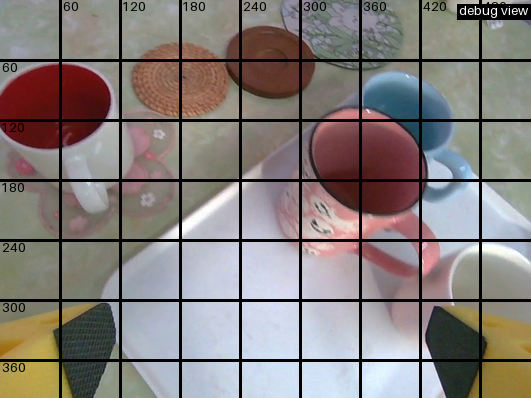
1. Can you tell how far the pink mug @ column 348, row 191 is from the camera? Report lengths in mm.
312 mm
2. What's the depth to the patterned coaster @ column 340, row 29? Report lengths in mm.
447 mm
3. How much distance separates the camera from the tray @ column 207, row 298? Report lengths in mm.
281 mm
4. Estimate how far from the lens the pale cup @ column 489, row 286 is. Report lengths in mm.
257 mm
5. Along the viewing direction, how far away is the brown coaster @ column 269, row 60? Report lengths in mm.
398 mm
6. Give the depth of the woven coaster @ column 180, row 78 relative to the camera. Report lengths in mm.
367 mm
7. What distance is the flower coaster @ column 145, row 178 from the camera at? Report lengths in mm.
317 mm
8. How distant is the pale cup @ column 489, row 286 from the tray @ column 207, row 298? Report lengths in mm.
231 mm
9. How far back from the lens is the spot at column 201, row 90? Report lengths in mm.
365 mm
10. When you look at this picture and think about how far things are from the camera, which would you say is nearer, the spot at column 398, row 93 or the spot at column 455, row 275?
The spot at column 455, row 275
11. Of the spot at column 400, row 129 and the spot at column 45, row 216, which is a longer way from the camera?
The spot at column 45, row 216
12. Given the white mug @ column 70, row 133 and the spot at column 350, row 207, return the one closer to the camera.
The spot at column 350, row 207
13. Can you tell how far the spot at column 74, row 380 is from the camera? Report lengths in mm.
76 mm
